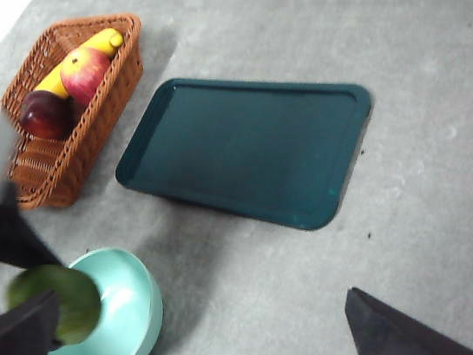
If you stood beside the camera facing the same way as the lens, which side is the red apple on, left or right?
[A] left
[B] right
[A]
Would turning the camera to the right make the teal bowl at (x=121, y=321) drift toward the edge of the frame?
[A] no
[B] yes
[B]
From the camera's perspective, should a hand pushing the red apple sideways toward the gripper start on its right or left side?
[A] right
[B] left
[B]
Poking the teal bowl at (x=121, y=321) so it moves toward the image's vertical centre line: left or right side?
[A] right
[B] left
[B]
